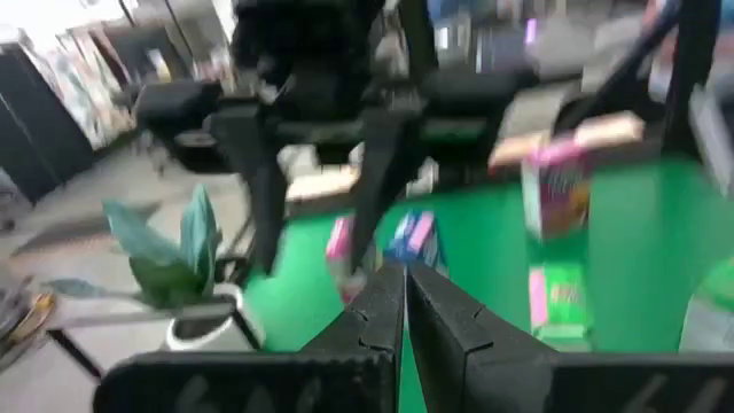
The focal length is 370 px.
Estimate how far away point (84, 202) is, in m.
4.12
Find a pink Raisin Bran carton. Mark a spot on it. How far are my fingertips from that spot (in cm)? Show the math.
Where the fingertips would meet: pixel (404, 275), depth ~ 11.0 cm
Pink Raisin Bran carton: pixel (556, 185), depth ~ 47.3 cm
Ahead = object depth - fingertip depth = 47.3 - 11.0 = 36.3 cm
Right of the fingertips ~ 22.9 cm
Down from the fingertips ~ -5.1 cm
Distance = sqrt(ahead**2 + right**2 + down**2) = sqrt(36.3**2 + 22.9**2 + (-5.1)**2) = 43.2 cm
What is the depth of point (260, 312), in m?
0.55
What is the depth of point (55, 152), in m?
4.49
